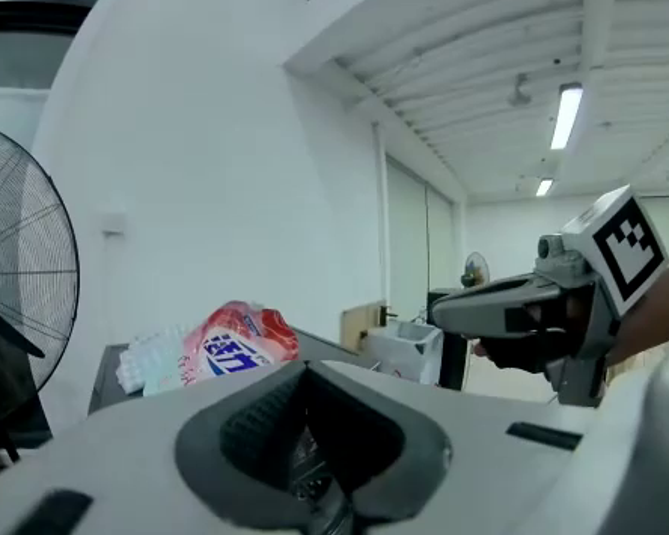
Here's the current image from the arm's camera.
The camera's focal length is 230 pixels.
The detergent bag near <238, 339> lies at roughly 0.4 m from the camera.
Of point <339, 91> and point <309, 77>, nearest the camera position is point <309, 77>.
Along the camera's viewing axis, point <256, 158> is 1.1 m out.
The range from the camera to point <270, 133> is 1.1 m.
